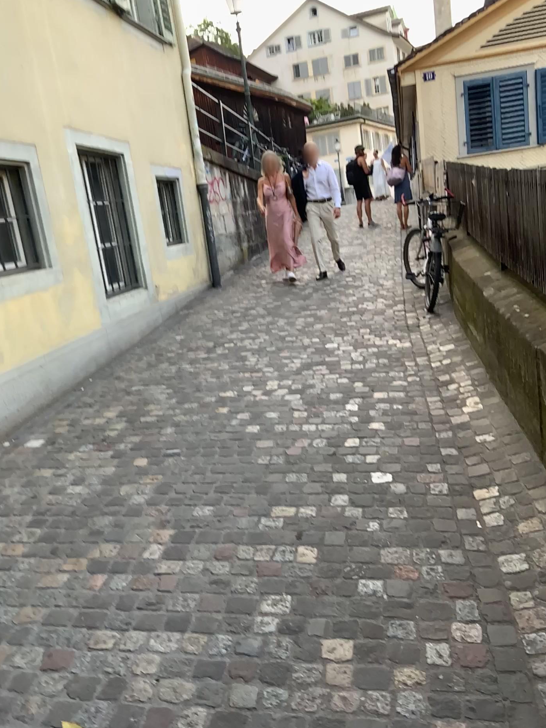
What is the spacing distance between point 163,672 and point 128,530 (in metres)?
0.89

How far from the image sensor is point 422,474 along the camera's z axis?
2.98 m

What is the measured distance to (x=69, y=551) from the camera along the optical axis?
266cm

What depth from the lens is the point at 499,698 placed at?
176 centimetres

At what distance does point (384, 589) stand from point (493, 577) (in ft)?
1.26

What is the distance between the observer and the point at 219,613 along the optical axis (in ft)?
7.25

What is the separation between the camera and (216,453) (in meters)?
3.43

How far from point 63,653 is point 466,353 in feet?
11.0

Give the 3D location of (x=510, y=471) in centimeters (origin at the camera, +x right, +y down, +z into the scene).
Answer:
(107, 49, 283)

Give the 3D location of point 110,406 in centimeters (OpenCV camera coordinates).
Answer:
(-111, 29, 432)

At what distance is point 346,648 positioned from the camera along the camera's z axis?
1.99 metres

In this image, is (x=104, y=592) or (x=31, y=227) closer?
(x=104, y=592)

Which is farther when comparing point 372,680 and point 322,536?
point 322,536

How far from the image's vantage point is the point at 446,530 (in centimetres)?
252

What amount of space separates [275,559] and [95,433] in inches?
71.5

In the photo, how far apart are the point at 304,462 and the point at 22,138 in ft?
11.5

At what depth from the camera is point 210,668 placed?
196 cm

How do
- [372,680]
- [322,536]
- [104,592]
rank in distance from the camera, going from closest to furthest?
[372,680] → [104,592] → [322,536]

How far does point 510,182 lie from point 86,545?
276 cm

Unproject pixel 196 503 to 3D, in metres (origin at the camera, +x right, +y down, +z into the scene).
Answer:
(-0.36, 0.65, 2.94)

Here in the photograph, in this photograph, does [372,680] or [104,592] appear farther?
[104,592]

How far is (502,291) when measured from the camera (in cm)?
354

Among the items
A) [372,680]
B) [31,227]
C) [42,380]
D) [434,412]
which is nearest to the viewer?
[372,680]
